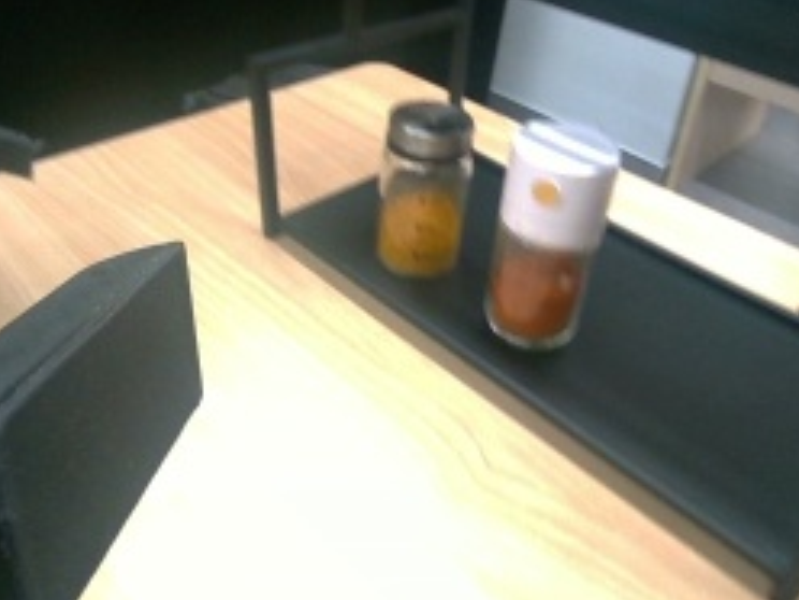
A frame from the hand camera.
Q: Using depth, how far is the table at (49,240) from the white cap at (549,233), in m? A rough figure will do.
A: 0.38m.
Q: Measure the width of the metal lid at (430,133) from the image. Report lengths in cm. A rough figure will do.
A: 5cm.
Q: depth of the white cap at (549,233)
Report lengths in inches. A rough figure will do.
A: 14in.
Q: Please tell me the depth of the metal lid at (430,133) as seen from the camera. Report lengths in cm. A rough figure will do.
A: 42cm.
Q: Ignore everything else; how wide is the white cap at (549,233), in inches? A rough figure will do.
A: 2in.
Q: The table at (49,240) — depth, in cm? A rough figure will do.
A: 51cm.
